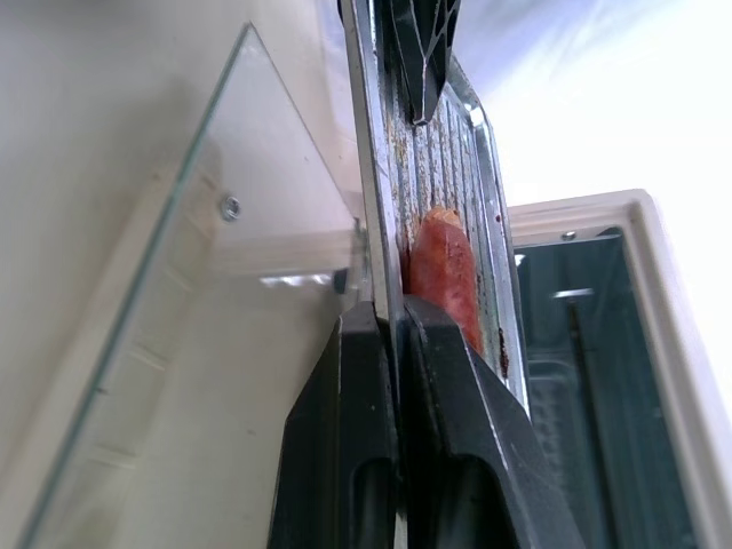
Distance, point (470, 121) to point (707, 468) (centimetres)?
My estimate is 16.9 centimetres.

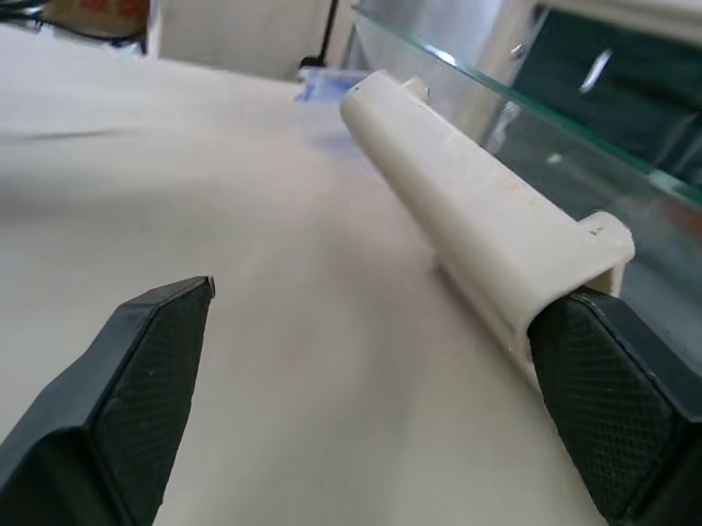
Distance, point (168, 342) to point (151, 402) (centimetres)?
My estimate is 1.0 centimetres.

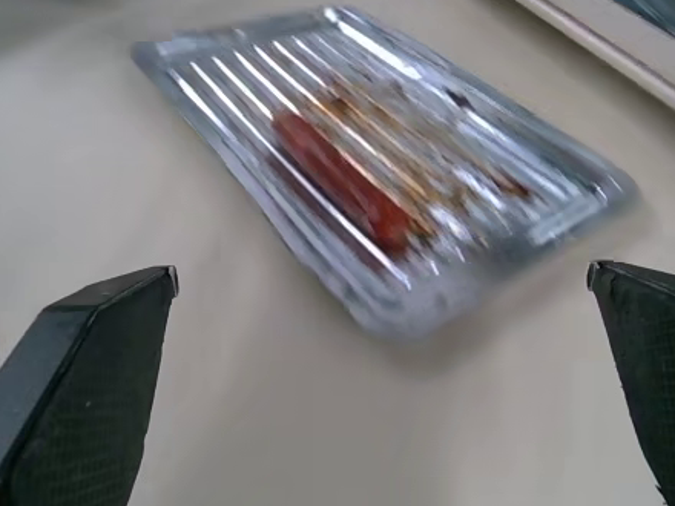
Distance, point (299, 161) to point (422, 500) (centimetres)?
My estimate is 14.5 centimetres.

